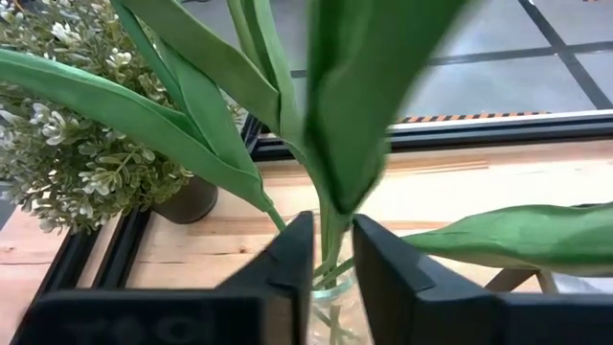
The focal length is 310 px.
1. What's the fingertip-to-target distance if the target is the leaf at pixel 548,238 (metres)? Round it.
0.06
